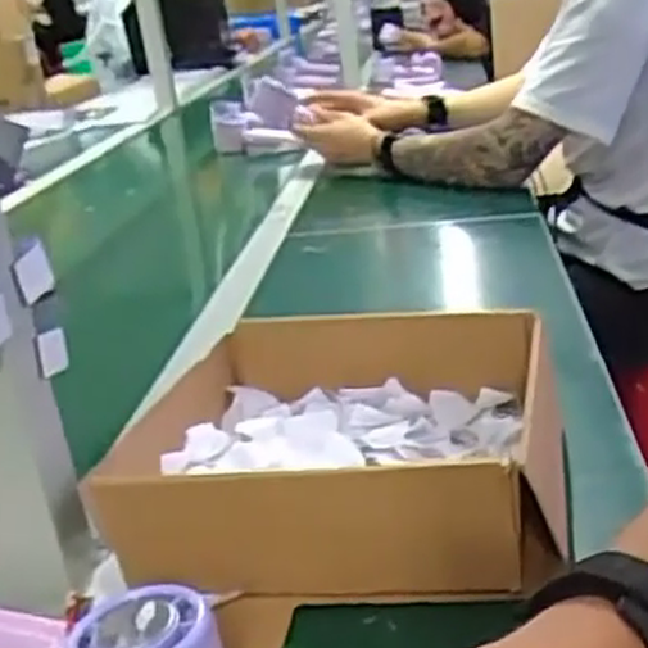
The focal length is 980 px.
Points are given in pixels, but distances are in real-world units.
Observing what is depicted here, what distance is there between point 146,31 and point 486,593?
7.664 ft

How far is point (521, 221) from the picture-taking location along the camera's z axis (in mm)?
1085

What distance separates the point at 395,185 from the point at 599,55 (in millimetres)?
324

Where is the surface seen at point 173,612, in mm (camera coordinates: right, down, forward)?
(-58, 115, 400)

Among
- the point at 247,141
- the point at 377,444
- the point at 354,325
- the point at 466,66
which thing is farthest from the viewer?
the point at 466,66

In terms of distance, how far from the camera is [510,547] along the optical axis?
44.2cm

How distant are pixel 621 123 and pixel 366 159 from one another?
1.199 ft

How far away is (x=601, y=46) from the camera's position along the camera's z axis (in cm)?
120.0

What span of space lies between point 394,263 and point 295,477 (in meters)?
0.610

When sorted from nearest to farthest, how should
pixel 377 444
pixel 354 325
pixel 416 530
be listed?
pixel 416 530 → pixel 377 444 → pixel 354 325

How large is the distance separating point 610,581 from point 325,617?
0.209 m

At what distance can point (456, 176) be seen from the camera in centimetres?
126.6

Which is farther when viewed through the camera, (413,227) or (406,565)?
(413,227)

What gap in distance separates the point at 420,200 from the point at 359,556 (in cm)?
84.3

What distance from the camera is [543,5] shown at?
199.6 centimetres

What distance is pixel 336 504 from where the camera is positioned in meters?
0.452

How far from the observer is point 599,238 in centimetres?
137.9

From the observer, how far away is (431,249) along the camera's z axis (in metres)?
1.049

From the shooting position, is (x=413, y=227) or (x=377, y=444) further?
(x=413, y=227)

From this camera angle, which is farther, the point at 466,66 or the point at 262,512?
the point at 466,66

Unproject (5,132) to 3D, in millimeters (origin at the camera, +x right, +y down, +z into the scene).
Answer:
(-138, -84, 465)

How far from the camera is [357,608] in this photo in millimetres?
468

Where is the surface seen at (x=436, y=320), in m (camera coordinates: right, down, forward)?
(0.073, -0.003, 0.629)
